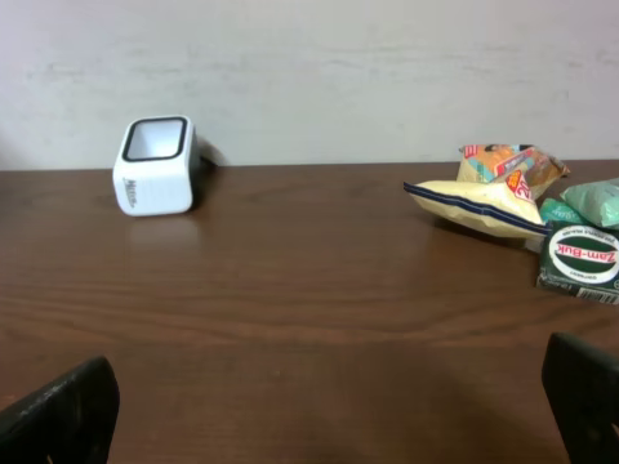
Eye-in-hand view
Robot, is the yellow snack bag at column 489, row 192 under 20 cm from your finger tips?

No.

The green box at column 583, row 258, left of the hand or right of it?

right

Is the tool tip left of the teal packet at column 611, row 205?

Yes.

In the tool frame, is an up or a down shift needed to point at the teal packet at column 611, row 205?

down

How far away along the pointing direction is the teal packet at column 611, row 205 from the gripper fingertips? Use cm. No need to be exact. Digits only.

24

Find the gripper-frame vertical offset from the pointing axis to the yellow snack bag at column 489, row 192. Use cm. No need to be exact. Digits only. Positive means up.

-5

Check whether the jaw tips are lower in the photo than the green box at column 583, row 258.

Yes.

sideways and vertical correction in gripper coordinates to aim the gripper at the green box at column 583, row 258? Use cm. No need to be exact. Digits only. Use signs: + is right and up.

22, -9

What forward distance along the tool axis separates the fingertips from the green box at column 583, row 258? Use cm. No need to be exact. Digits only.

23

